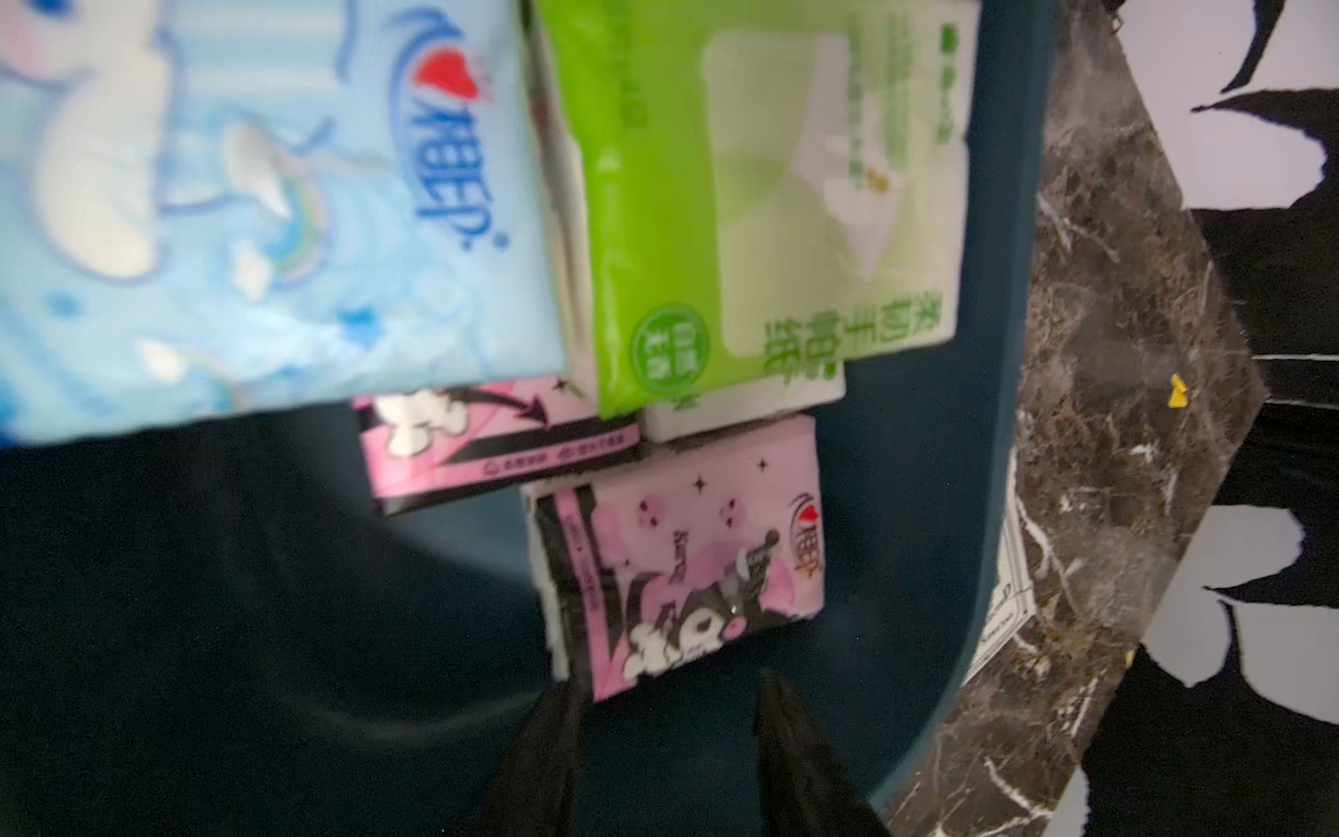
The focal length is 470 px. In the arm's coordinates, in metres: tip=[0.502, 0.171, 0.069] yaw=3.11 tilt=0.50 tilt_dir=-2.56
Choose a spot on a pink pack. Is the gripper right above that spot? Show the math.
Pink pack: pixel (681, 573)
Going straight down, the gripper lands at: (642, 656)
Offset right in the image ≈ 0.009 m
Offset up in the image ≈ 0.017 m
Image right, in the arm's axes = (cos(yaw), sin(yaw)) = (cos(3.11), sin(3.11)) = (-1.000, 0.032)
Image up, in the arm's axes = (-sin(yaw), cos(yaw)) = (-0.032, -1.000)
Move = offset right · image right + offset up · image up = 0.009 · (-1.000, 0.032) + 0.017 · (-0.032, -1.000) = (-0.010, -0.017) m
Target = tip + move = (0.502, 0.171) + (-0.010, -0.017) = (0.492, 0.154) m
Length of the move = √((-0.010)² + (-0.017)²) = 0.01972 m
Lined up (within 0.02 m)? 0.01972 < 0.02, so yes
